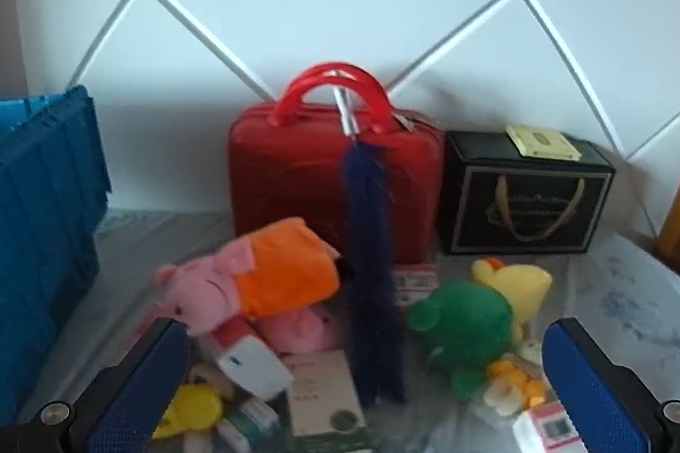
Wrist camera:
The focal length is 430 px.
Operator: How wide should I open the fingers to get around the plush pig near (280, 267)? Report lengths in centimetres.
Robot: 8.3 cm
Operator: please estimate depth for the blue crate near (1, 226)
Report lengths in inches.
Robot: 12.5 in
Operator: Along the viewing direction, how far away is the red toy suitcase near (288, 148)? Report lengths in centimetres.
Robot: 54.2 cm
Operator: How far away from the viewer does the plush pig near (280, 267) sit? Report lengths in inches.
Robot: 16.4 in
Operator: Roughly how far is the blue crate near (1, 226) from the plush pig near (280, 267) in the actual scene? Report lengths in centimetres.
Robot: 30.4 cm
